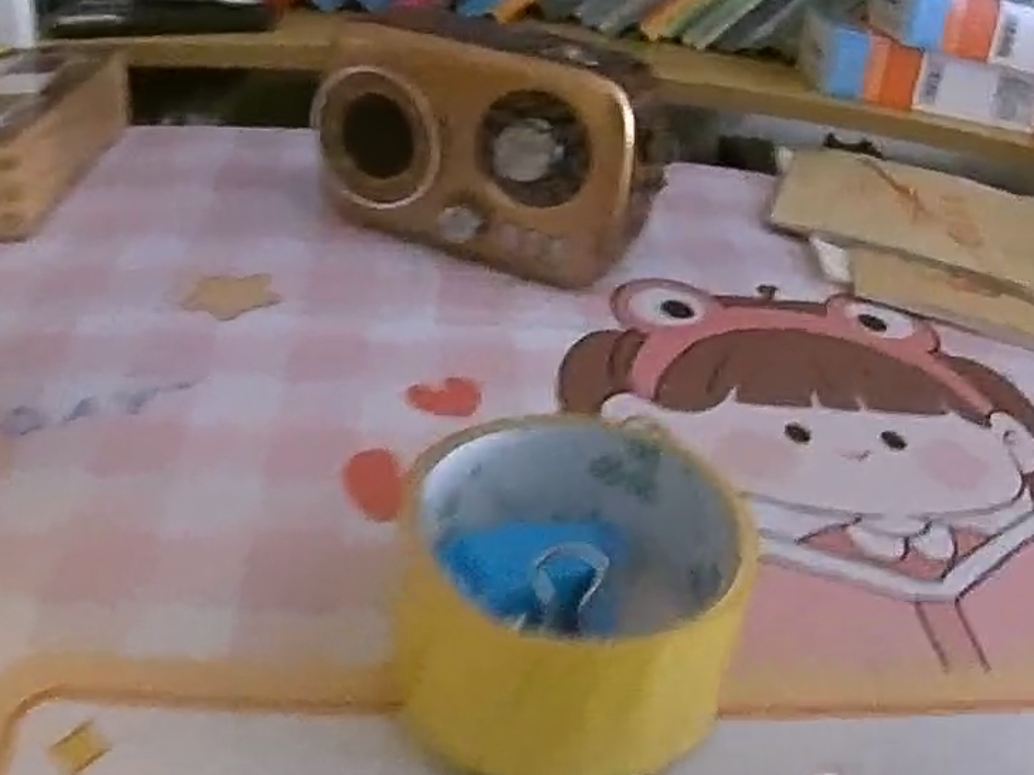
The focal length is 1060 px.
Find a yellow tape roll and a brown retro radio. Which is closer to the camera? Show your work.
Yellow tape roll: pixel (530, 713), depth: about 20.7 cm
Brown retro radio: pixel (475, 138), depth: about 37.1 cm
Depths: 20.7 < 37.1
Closer to the camera: yellow tape roll
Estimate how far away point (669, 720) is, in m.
0.218
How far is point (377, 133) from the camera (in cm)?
38.8
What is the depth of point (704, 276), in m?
0.418
